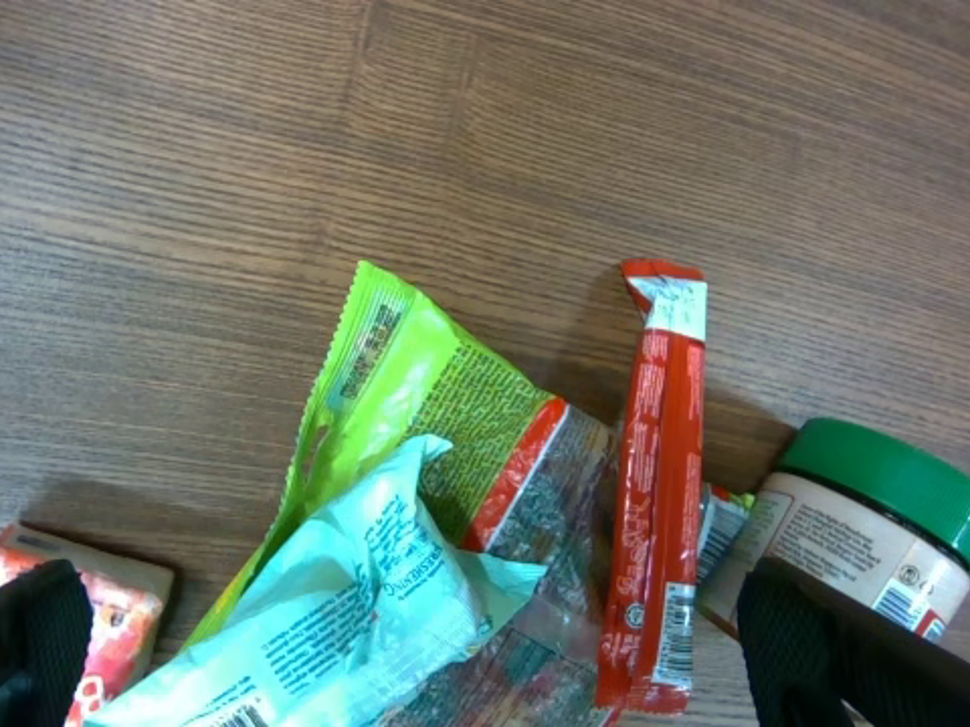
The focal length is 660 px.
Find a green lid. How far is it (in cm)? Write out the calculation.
Location: (849, 455)
Opposite edges: (885, 508), (916, 449)
Apparent size = √((916 - 885)² + (508 - 449)²) = 67 px
Real size ≈ 2.2 cm
Distance from the camera = focal length × real size / apparent size = 660 × 2.2 / 67 = 21.7 cm
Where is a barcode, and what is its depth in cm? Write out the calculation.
Location: (673, 665)
Opposite edges: (670, 684), (686, 586)
Apparent size = √((686 - 670)² + (684 - 586)²) = 99 px
Real size ≈ 3.1 cm
Distance from the camera = focal length × real size / apparent size = 660 × 3.1 / 99 = 20.7 cm
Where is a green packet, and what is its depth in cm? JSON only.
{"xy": [413, 380], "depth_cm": 21.2}
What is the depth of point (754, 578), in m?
0.093
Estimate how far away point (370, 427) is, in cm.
21.2
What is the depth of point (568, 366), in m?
0.241
